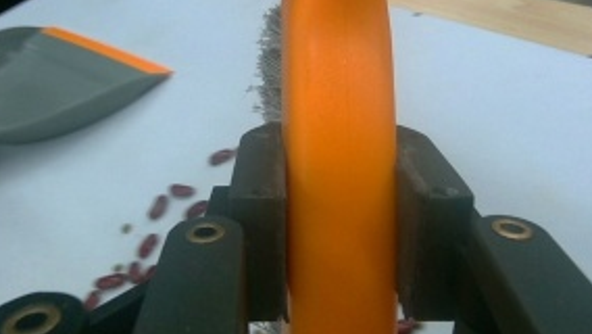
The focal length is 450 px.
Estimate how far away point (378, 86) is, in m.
0.074
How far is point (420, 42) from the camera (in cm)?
36.3
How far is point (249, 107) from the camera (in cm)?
33.7
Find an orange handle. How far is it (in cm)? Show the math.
Position in the image: (338, 115)
Opposite edges: (288, 166), (392, 166)
Size in the image = 392 - 288 = 104 px
True size ~ 1.7 cm
Depth = focal length * true size / size in the image = 450 * 1.7 / 104 = 7.4 cm
